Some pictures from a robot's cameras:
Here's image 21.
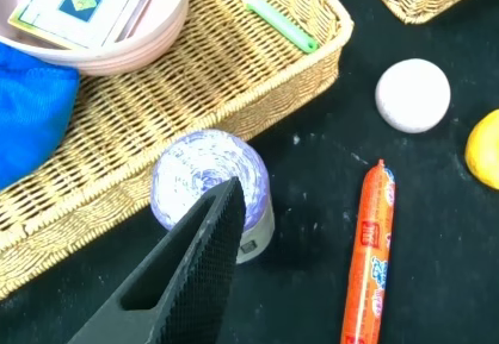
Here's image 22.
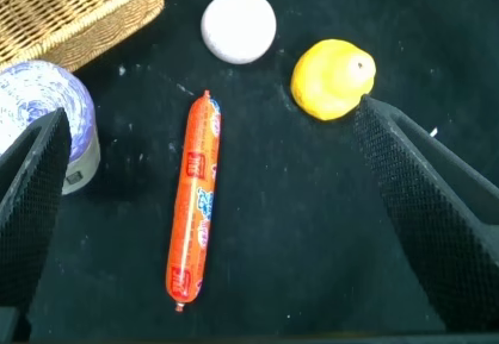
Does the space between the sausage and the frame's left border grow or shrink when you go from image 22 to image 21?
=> grow
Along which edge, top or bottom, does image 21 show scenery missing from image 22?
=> top
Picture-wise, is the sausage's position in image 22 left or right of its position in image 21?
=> left
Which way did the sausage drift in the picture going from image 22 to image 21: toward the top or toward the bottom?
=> toward the bottom
